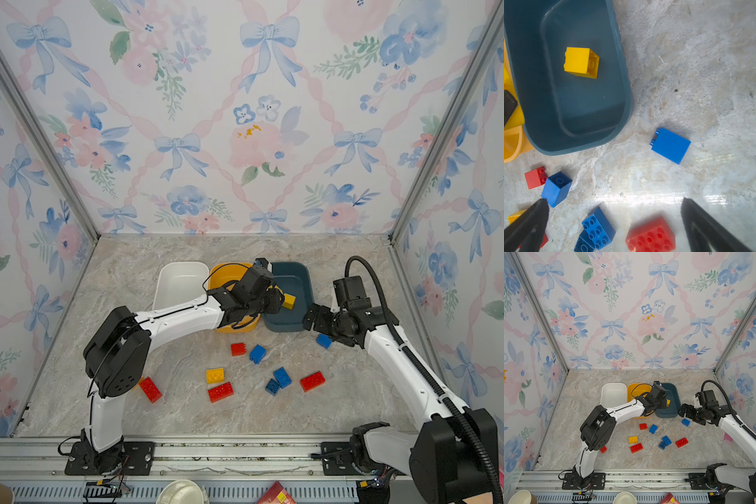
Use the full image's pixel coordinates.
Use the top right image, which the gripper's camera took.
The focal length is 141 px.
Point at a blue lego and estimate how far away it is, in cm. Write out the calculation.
Location: (670, 145)
Endpoints: (663, 156), (675, 133)
Apparent size = sqrt((675 - 663)**2 + (156 - 133)**2) = 26 px
Physical size ~ 3.1 cm
Distance = focal length * physical size / apparent size = 141 * 3.1 / 26 = 16.8 cm
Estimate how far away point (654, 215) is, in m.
0.21
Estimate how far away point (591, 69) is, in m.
0.21
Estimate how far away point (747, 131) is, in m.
0.16
